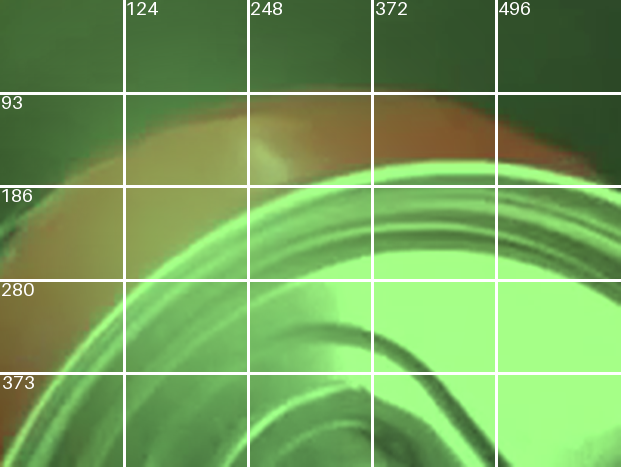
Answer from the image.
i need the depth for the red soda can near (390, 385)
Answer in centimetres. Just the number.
7.2

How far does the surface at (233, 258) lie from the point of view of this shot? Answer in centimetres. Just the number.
6.8

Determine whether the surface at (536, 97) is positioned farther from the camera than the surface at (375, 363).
Yes.

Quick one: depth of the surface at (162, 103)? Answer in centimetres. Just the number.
17.4

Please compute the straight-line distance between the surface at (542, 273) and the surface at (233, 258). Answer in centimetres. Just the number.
2.2

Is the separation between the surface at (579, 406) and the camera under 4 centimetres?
No.

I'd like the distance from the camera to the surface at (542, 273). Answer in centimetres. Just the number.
7.4

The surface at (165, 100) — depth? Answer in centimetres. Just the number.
17.4

